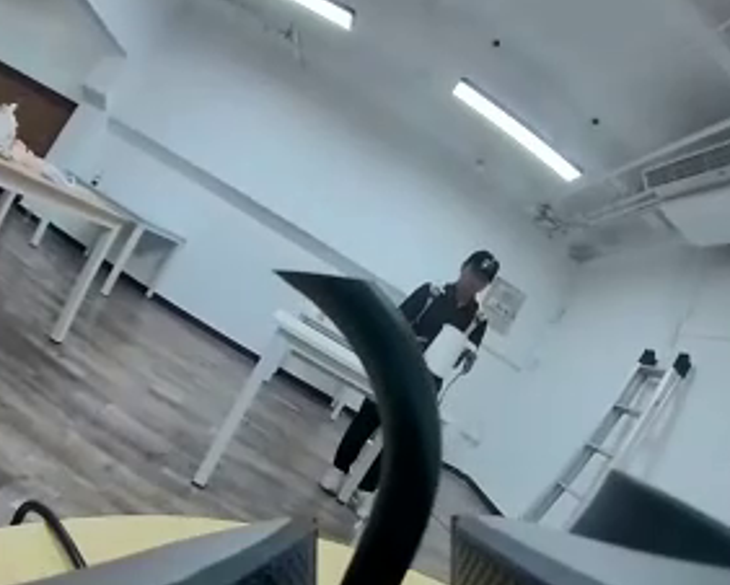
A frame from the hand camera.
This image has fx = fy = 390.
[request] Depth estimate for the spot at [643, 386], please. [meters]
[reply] It's 2.74 m away.
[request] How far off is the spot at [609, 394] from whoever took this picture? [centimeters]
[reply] Its depth is about 309 cm.
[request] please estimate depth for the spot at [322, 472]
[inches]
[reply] Approximately 98 in.
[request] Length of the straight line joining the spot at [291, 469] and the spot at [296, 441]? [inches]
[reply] ~20 in
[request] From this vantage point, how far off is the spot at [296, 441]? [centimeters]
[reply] Around 279 cm.
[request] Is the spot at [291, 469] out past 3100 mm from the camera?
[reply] No
